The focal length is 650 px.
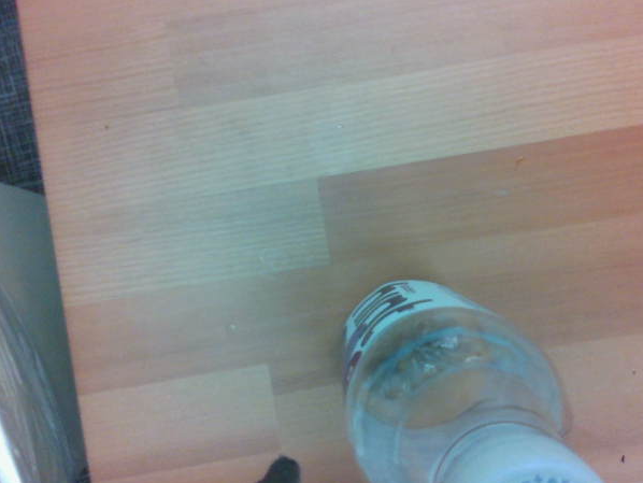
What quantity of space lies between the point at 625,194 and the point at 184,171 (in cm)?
22.2

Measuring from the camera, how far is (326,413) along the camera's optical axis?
1.081 ft

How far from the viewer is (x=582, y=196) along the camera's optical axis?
1.083ft

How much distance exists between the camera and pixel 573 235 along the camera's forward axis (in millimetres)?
330

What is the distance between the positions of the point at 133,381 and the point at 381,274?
5.31 inches

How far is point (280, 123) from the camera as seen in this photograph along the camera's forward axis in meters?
0.329

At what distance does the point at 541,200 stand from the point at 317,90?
0.412 feet

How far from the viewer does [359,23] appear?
0.329m

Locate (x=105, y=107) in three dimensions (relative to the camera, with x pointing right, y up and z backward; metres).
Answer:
(-0.108, 0.067, -0.328)

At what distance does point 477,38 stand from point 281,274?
0.509ft

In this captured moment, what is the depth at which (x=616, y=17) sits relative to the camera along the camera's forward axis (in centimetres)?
33.1

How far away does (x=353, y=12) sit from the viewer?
1.080ft

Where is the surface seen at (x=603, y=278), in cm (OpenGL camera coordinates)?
(14.2, -1.8, -33.0)

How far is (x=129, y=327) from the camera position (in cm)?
32.8

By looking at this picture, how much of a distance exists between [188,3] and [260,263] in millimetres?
135

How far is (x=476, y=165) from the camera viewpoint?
330 mm

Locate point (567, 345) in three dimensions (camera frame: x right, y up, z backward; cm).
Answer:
(12.4, -5.3, -33.0)
